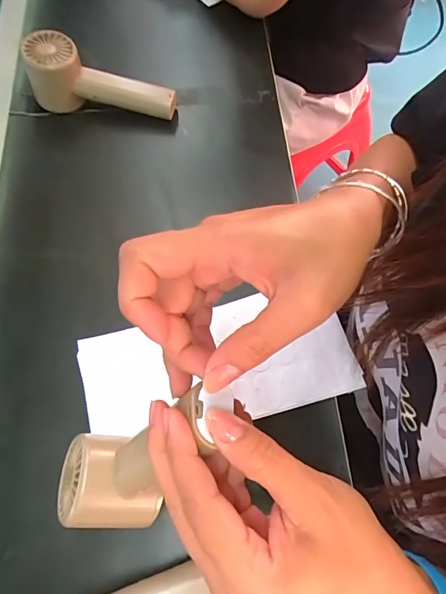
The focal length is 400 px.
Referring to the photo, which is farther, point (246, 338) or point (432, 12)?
point (432, 12)

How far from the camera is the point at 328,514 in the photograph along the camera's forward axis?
16.8 centimetres

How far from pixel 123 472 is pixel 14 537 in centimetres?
12.7

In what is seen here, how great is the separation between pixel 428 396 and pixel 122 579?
0.251 m

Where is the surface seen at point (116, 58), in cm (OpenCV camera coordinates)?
(-18.0, -40.2, 66.5)

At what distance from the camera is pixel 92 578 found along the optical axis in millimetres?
286

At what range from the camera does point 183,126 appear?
0.442 m

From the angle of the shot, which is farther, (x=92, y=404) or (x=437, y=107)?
(x=92, y=404)

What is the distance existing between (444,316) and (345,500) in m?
0.121

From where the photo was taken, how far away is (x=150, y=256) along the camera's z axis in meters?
0.162

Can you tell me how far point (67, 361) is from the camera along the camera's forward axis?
13.23 inches

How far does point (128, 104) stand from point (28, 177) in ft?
0.435

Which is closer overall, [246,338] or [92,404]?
[246,338]

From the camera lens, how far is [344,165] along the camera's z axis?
1050 millimetres

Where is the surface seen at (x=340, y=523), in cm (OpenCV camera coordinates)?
(5.0, 9.6, 16.8)

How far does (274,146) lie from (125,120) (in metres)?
0.169

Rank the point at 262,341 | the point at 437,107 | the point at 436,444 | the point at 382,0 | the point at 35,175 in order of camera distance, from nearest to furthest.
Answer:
the point at 262,341 → the point at 436,444 → the point at 437,107 → the point at 35,175 → the point at 382,0

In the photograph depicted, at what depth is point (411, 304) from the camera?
24.0cm

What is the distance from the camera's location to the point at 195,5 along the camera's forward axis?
0.510 meters

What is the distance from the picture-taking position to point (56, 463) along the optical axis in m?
0.311

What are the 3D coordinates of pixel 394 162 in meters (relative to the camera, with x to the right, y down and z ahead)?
(0.133, -0.104, 0.305)

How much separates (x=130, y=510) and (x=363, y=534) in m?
0.154

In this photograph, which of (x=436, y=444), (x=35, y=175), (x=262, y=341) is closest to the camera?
(x=262, y=341)
